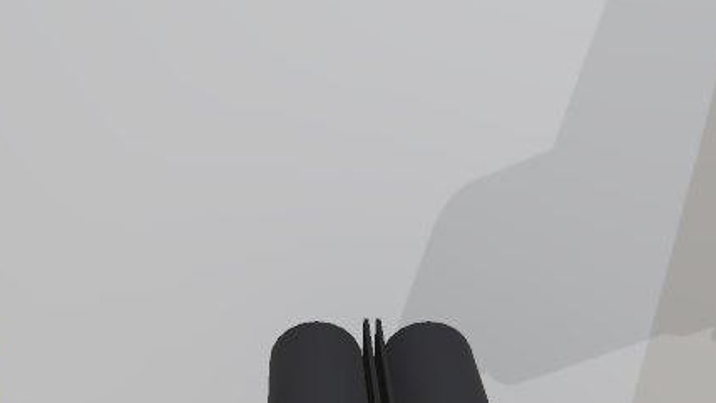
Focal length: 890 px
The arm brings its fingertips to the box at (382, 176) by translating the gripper 0.3 cm to the right, 2.2 cm up and 2.1 cm forward.
